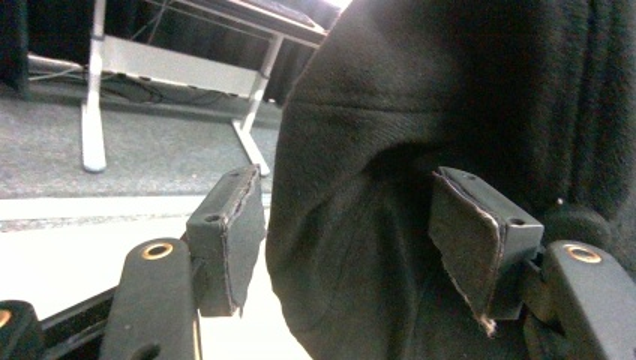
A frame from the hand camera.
range to pixel (39, 134): 130 cm
larger camera distance pixel (117, 35) or pixel (29, 188): pixel (117, 35)
farther object (pixel (239, 99) | pixel (114, 138)): pixel (239, 99)
farther from camera (pixel (273, 116) vs pixel (617, 273)): pixel (273, 116)
